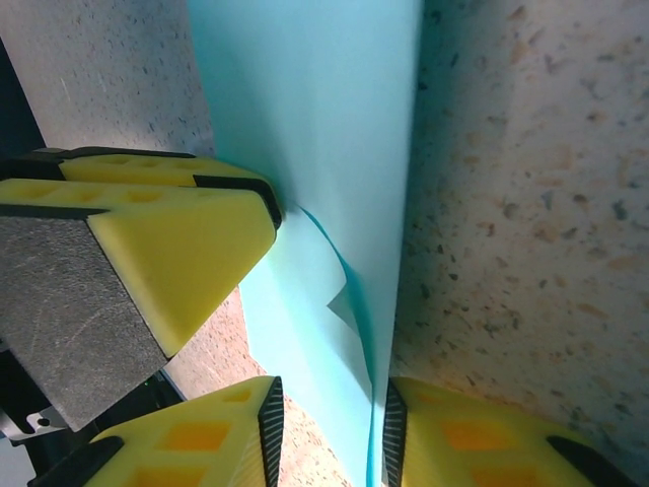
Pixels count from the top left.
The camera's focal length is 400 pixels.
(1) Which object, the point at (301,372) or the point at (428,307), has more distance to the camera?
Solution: point at (301,372)
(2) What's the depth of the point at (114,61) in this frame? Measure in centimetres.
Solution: 19.1
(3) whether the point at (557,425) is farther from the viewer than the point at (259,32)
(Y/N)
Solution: N.
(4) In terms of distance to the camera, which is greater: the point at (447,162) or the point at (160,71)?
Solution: point at (160,71)
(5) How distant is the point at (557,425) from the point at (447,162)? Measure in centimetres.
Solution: 4.7
